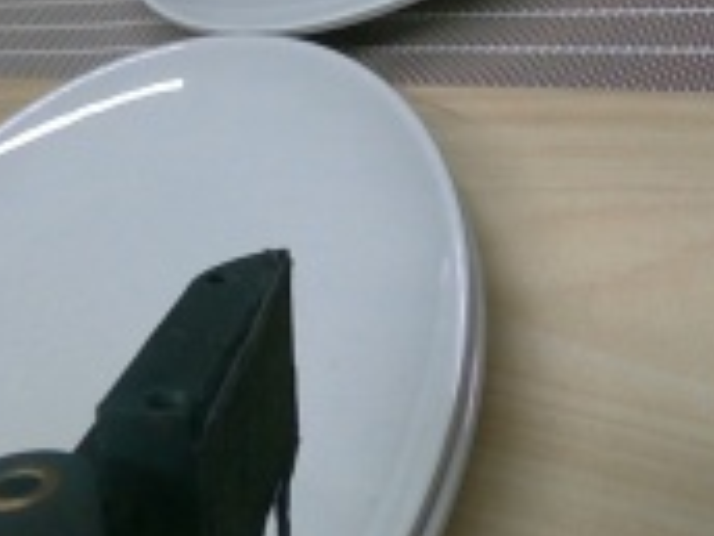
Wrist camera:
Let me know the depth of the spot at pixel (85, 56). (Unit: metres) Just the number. 0.326
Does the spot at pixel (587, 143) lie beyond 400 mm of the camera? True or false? False
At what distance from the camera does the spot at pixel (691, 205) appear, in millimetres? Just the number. 185
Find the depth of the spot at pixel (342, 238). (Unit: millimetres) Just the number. 217
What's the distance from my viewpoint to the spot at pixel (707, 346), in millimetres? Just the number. 167
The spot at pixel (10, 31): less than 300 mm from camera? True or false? False
